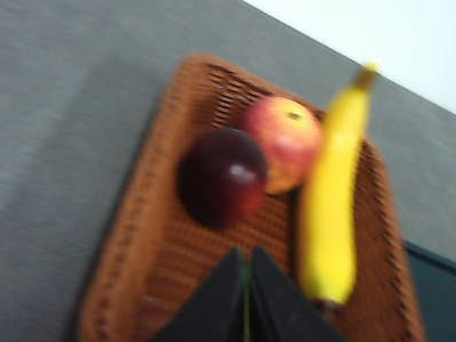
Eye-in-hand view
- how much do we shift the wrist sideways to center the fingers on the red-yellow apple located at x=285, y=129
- right by 2.8 cm
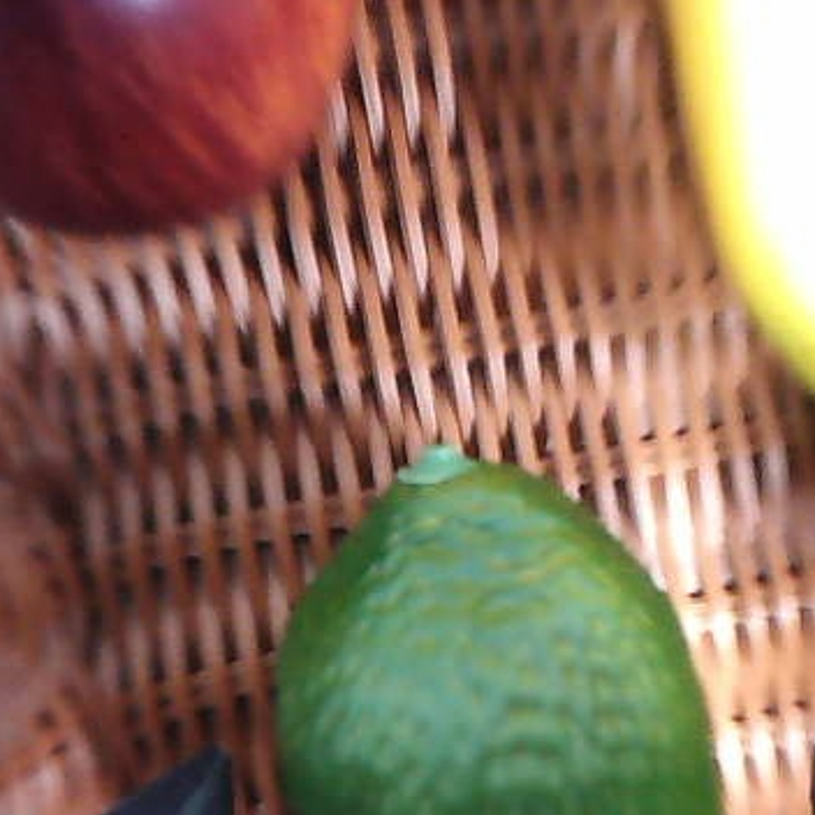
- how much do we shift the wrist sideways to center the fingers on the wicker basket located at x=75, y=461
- left by 6.7 cm
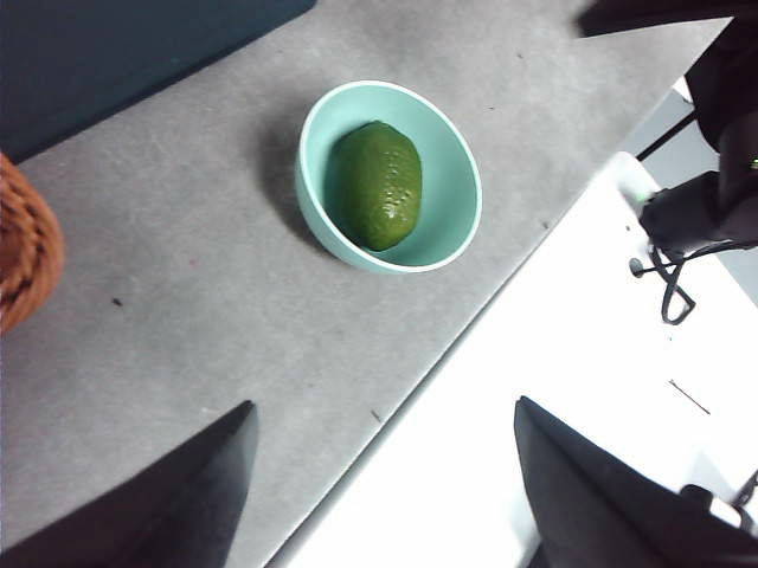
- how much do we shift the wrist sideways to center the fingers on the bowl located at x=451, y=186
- right by 4.1 cm
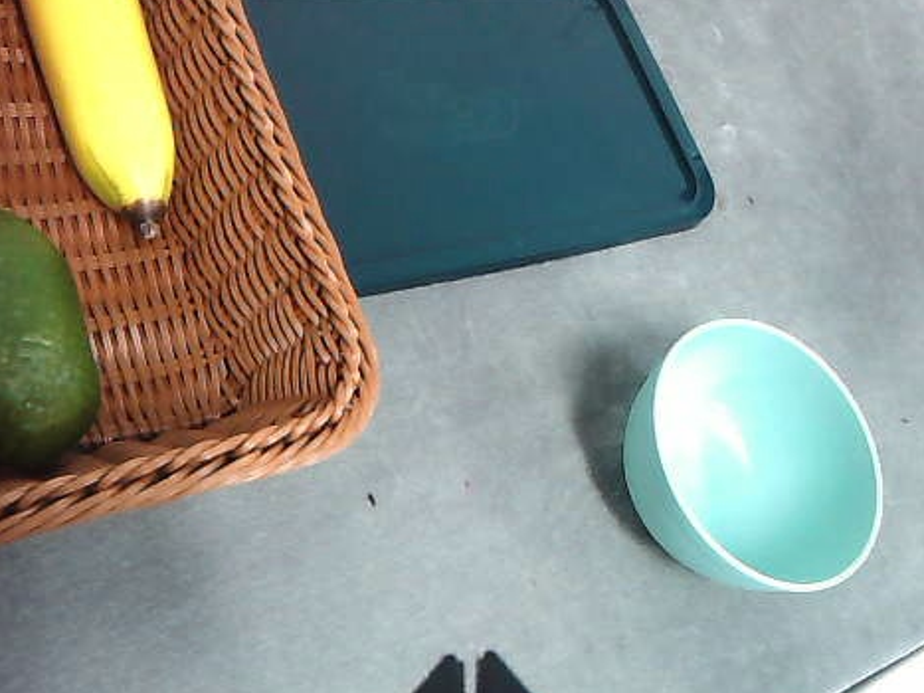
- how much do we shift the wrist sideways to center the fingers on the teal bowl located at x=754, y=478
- right by 13.7 cm
